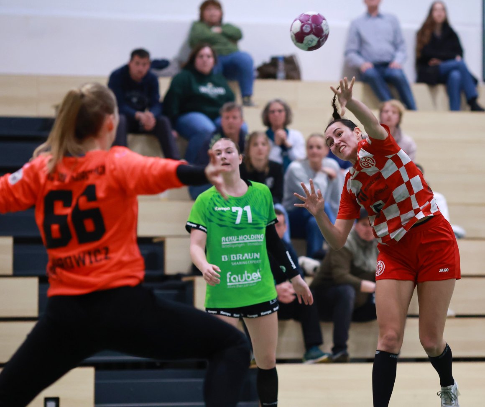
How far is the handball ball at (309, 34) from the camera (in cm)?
809.4
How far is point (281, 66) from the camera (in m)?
17.36
